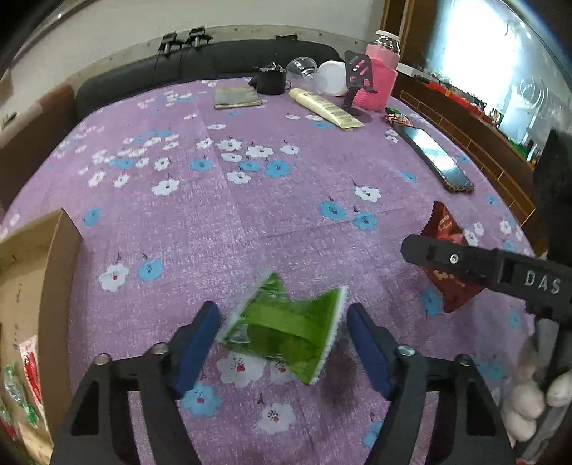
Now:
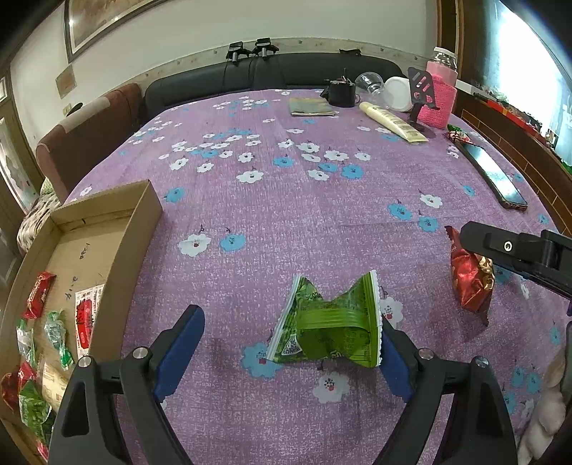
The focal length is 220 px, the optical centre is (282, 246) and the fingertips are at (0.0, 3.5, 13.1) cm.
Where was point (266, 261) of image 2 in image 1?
[186, 290]
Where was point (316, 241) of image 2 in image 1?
[237, 259]
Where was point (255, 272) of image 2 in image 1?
[175, 303]
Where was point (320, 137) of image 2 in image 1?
[243, 131]
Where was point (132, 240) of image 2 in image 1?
[53, 282]
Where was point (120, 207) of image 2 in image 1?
[42, 241]
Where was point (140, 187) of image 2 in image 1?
[54, 218]
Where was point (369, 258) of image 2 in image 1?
[299, 271]
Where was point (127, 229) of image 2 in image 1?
[46, 269]
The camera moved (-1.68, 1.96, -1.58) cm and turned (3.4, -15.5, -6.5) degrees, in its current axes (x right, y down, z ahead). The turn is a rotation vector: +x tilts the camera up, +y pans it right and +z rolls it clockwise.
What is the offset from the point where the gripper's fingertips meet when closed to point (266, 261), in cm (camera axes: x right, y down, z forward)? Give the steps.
Same point in image 1: (186, 290)
Lens distortion: small
Without the rotation = (186, 290) rotated by (-3.4, 15.5, 6.5) degrees = (245, 293)
Parallax in y = 293 - 261 = 32 px
Pixels from centre = 293 - 246 = 47 px
Depth = (focal length * move down - pixels from centre * move ahead) / parallax = (220 * 1.96 - 47 * (-1.58)) / 32 = (431.2 - (-74.26)) / 32 = 505.46 / 32 = 15.8 cm
Right of the camera = (x - centre x) * depth / focal length = (266 - 282) * 15.8 / 220 = -1.1 cm
Down from the camera = (y - centre y) * depth / focal length = (261 - 246) * 15.8 / 220 = 1.1 cm
Offset = (right, down, depth) - fingertips = (-1.1, 1.1, 15.8) - (0.0, 3.5, 13.1) = (-1.1, -2.4, 2.7) cm
If I closed now, would that point be between the fingertips? no
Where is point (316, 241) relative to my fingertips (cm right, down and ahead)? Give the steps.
Same point in image 1: (237, 259)
Lens distortion: small
Without the rotation = (237, 259) rotated by (-3.4, 15.5, 6.5) degrees = (295, 270)
Parallax in y = 270 - 241 = 29 px
Pixels from centre = 270 - 246 = 24 px
Depth = (focal length * move down - pixels from centre * move ahead) / parallax = (220 * 1.96 - 24 * (-1.58)) / 29 = (431.2 - (-37.92)) / 29 = 469.12 / 29 = 16.2 cm
Right of the camera = (x - centre x) * depth / focal length = (316 - 282) * 16.2 / 220 = 2.5 cm
Down from the camera = (y - centre y) * depth / focal length = (241 - 246) * 16.2 / 220 = -0.4 cm
Offset = (right, down, depth) - fingertips = (2.5, -0.4, 16.2) - (0.0, 3.5, 13.1) = (2.5, -3.9, 3.1) cm
If I closed now, would that point be between the fingertips? no
